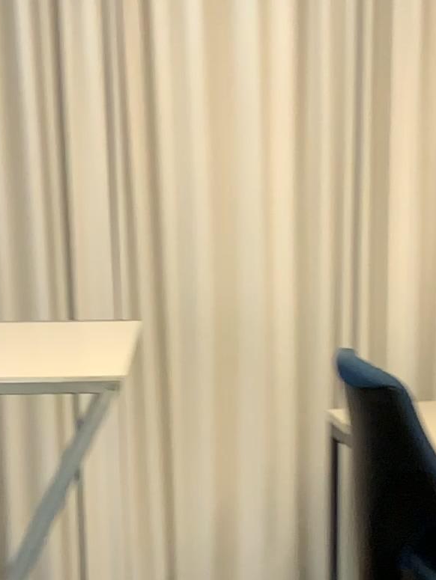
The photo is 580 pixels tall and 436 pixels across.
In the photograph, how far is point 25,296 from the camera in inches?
134

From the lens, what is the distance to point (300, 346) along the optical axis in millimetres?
3516

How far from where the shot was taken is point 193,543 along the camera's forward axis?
357cm

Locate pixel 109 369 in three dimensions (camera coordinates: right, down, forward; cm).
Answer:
(-20, 15, 225)

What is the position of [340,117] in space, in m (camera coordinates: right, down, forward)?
(0.34, -0.48, 3.42)

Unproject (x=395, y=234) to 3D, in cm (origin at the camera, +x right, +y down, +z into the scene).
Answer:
(52, -16, 351)

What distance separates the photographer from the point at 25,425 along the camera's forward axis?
3.48 m

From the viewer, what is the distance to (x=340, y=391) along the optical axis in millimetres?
2573

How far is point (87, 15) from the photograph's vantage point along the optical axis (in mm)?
3234

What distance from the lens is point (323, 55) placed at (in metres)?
3.38

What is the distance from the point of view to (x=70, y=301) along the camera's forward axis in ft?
11.1

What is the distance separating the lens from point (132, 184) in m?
3.35
